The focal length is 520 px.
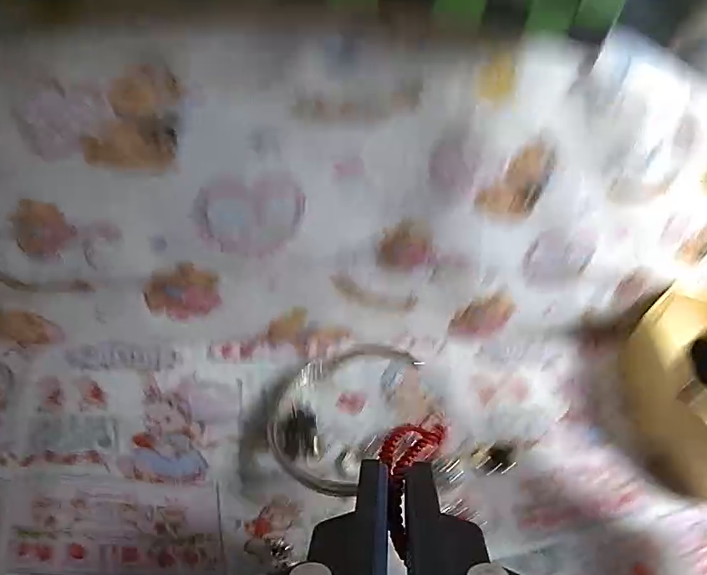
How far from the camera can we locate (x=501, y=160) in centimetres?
17.2

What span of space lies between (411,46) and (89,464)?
165 millimetres

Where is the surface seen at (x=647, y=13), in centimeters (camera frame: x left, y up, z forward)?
(-12.6, 12.6, 17.7)

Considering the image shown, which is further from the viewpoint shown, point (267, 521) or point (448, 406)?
point (448, 406)

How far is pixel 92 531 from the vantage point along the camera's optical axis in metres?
0.131

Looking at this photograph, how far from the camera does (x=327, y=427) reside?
184mm

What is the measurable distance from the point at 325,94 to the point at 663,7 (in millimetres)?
157

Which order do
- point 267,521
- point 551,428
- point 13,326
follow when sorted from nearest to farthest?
1. point 267,521
2. point 13,326
3. point 551,428

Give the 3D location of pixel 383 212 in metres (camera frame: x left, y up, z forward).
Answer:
(-0.010, 0.026, 0.179)

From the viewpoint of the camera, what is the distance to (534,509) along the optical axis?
171mm

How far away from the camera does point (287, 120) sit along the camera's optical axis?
0.146m

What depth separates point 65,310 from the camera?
0.572 feet

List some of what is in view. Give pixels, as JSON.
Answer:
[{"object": "red cord bracelet", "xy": [413, 442]}, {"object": "silver bangle", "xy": [308, 407]}]

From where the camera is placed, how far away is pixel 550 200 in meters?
0.189

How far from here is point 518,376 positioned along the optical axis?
0.222 metres

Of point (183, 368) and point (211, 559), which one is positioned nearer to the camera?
point (211, 559)

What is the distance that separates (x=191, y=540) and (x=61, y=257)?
0.104m

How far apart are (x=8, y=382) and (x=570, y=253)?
240mm
